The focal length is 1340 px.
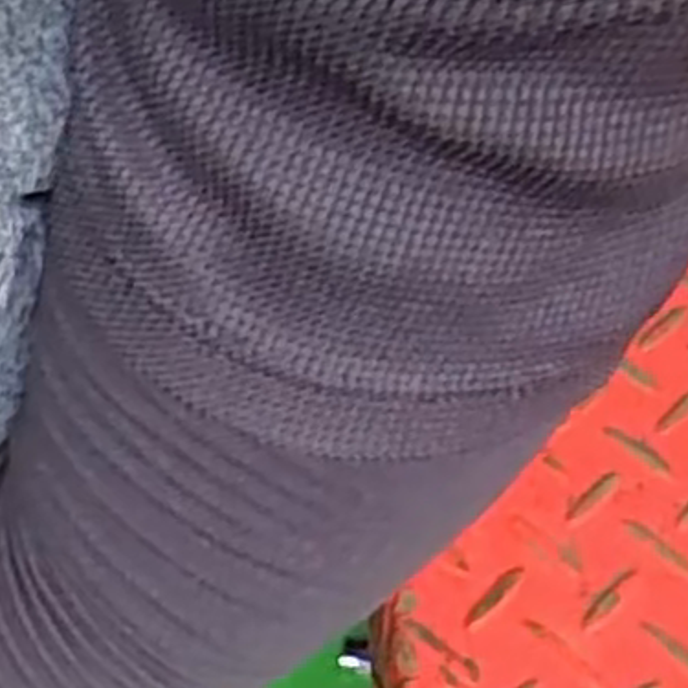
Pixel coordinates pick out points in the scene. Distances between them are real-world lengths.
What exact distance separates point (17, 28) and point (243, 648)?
0.396 ft

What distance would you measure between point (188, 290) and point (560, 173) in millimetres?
61

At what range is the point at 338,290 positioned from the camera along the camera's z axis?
0.206m

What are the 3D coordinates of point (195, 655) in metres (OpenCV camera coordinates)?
(-0.028, 0.059, 0.251)

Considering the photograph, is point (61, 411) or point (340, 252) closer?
point (340, 252)

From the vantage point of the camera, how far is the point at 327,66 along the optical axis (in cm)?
18.1

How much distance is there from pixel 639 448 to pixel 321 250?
9.38 inches

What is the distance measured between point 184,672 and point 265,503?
0.046 m

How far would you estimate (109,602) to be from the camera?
9.70 inches

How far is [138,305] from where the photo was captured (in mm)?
218

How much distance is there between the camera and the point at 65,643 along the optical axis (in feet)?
0.825

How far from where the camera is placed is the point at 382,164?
7.66 inches

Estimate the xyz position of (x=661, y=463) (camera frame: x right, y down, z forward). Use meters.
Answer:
(0.097, 0.037, 0.414)

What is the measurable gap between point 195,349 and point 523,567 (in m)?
0.194

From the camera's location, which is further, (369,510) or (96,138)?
(369,510)

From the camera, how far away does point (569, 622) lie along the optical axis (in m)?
0.373

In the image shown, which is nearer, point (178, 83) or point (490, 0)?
point (490, 0)

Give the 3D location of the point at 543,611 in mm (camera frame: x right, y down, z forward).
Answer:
(55, 75, 373)

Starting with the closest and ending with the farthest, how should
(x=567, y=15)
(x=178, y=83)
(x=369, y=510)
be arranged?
(x=567, y=15), (x=178, y=83), (x=369, y=510)

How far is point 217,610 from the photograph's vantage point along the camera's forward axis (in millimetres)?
244

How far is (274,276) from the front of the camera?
206 millimetres

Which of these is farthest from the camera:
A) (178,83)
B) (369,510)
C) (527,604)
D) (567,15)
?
(527,604)

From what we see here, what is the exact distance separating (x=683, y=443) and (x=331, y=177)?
25.5cm
